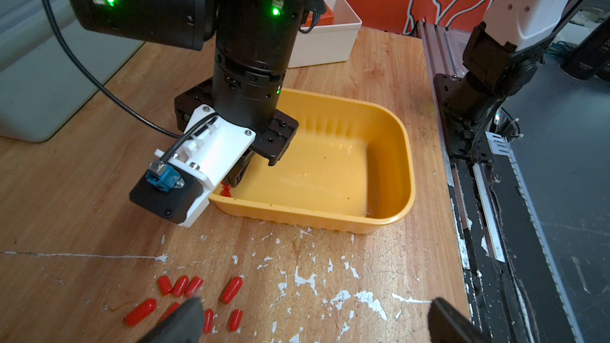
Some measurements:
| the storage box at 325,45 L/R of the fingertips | right |
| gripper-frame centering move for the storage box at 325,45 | right: 2.5 cm / up: 10.4 cm |
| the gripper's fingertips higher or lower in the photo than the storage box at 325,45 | lower |
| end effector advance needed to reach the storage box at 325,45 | 41.4 cm |
